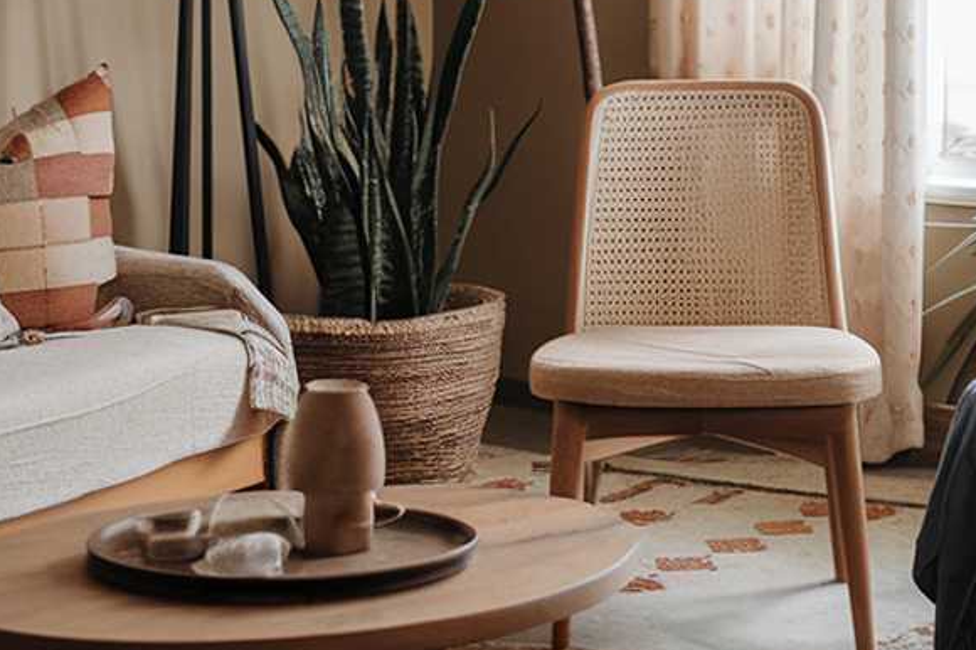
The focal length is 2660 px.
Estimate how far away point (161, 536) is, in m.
3.164
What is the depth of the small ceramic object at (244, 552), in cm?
306.4
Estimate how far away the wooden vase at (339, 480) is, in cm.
314.6
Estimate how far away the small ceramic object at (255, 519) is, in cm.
327.3
